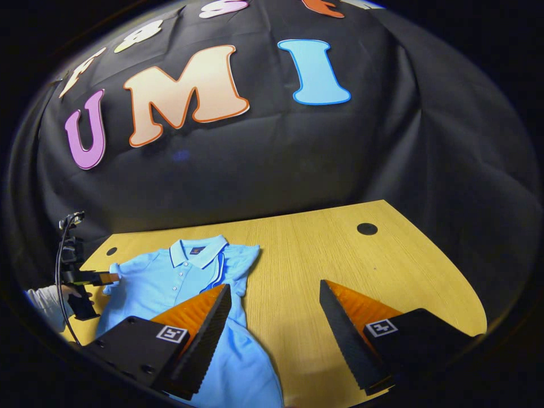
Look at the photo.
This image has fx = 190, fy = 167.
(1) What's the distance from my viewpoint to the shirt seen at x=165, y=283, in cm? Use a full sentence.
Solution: The distance from the camera to the shirt seen at x=165, y=283 is 33 cm.
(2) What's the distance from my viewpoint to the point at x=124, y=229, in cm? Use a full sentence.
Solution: The distance from the camera to the point at x=124, y=229 is 54 cm.
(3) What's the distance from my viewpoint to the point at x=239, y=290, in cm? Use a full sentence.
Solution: The distance from the camera to the point at x=239, y=290 is 30 cm.
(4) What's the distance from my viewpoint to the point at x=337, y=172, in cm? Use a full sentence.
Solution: The distance from the camera to the point at x=337, y=172 is 52 cm.
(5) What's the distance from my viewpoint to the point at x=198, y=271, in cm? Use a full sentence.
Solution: The distance from the camera to the point at x=198, y=271 is 36 cm.
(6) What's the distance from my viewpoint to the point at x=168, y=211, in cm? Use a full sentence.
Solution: The distance from the camera to the point at x=168, y=211 is 52 cm.
